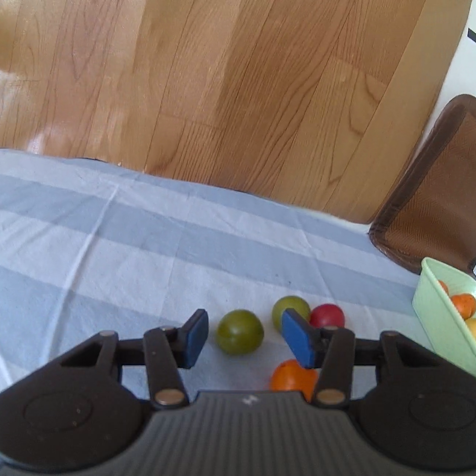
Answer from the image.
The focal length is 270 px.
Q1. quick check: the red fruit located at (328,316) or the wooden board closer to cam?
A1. The red fruit

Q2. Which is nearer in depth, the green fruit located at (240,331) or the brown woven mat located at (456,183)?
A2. The green fruit

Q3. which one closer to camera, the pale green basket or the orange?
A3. The orange

